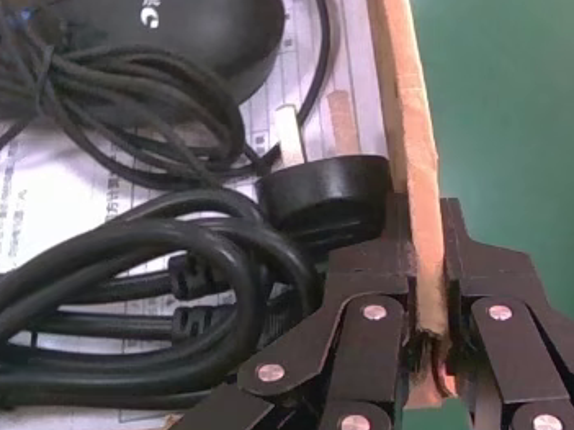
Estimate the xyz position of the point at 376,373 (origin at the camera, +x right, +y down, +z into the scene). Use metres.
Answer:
(0.013, 0.022, 0.099)

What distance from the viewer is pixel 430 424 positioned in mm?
899

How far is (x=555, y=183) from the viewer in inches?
41.38

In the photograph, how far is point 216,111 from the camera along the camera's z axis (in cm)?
22.5

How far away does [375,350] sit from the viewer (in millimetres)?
104

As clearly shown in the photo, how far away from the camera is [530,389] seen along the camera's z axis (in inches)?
3.60

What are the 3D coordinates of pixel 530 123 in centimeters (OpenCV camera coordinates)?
(39.0, -14.7, 110.0)

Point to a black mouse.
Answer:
(161, 7)

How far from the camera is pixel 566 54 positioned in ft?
3.805

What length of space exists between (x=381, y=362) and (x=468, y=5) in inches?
47.67

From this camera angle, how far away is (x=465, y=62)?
115.4 centimetres

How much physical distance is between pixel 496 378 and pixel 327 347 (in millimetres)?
26

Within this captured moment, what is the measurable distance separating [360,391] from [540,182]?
1.033 m

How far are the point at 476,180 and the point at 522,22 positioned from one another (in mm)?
335

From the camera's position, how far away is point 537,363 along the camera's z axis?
9.7cm
